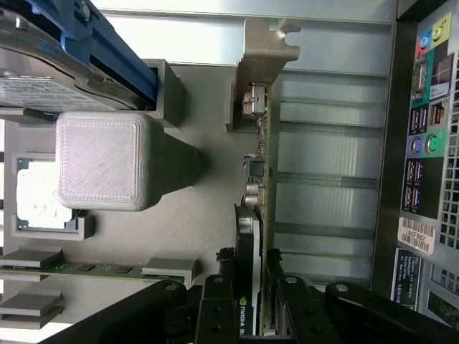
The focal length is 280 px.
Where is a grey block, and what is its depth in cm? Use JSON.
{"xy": [100, 161], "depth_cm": 7.8}
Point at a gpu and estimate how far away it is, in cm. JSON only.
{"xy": [253, 208], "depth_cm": 14.8}
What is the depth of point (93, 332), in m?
0.076
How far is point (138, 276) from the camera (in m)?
0.201
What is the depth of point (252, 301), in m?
0.133
